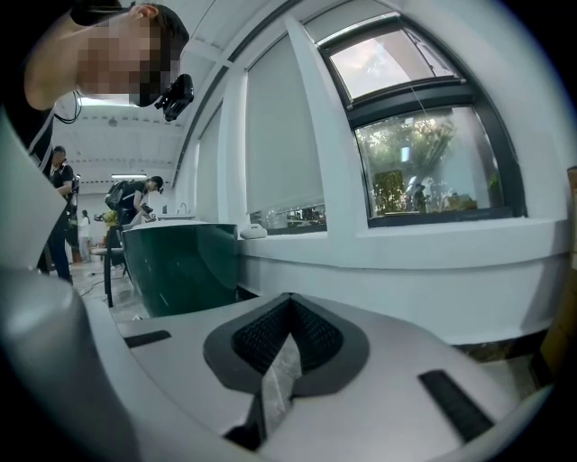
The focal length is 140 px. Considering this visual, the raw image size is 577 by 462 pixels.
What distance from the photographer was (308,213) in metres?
0.863

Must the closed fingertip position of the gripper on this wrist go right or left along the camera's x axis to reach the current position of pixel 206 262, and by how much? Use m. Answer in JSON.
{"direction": "left", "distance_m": 0.323}

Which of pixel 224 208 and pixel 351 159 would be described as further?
pixel 224 208

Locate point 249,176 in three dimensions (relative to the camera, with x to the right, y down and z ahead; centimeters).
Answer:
(-34.4, -42.2, 104.3)

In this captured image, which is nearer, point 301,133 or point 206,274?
point 206,274

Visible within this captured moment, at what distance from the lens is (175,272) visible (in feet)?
1.222

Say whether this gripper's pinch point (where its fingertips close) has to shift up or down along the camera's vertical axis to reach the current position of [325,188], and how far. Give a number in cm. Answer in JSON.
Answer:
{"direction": "up", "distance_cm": 18.7}

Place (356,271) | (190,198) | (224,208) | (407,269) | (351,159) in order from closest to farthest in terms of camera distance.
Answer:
(407,269)
(356,271)
(351,159)
(224,208)
(190,198)

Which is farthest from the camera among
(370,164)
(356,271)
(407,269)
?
(370,164)

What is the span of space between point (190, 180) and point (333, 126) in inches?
107.74

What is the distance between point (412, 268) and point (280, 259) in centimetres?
47.4

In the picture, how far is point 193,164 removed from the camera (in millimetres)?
2174

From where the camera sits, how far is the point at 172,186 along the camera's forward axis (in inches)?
158.77

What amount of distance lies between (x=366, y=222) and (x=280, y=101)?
3.293ft

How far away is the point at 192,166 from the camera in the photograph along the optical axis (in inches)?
85.13

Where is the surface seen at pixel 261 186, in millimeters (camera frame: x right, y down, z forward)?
(-220, -302, 944)

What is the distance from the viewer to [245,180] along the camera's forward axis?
107.9cm

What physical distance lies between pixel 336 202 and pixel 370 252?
0.181 metres

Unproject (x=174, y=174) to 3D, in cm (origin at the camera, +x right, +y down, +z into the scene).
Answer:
(-388.0, -177.8, 352.1)

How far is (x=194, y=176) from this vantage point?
2.186m

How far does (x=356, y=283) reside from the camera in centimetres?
38.6

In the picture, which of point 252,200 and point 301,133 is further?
point 252,200

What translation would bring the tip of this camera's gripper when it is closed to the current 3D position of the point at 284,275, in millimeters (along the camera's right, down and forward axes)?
(-25, 160, 486)

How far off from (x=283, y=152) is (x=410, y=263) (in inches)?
32.88

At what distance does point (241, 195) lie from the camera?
1064 mm

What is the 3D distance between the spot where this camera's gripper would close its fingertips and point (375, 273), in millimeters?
358

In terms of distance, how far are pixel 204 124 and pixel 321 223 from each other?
2810 millimetres
